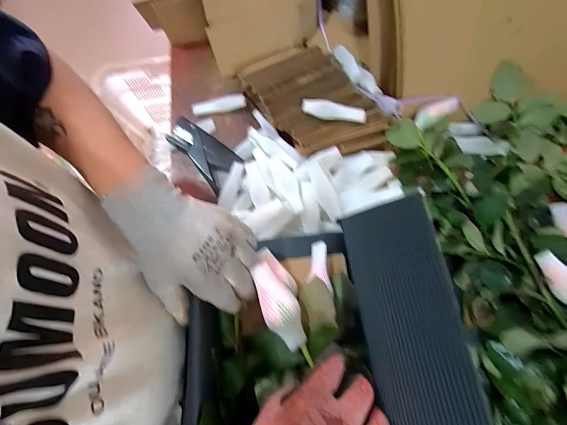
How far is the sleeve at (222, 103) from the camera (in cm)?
51.7
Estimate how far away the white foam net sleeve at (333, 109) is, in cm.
43.9
